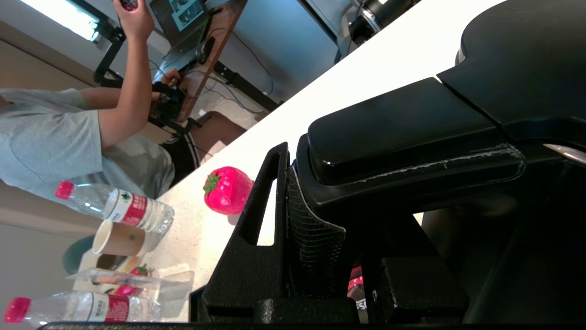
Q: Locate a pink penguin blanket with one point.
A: The camera can't see the pink penguin blanket from here.
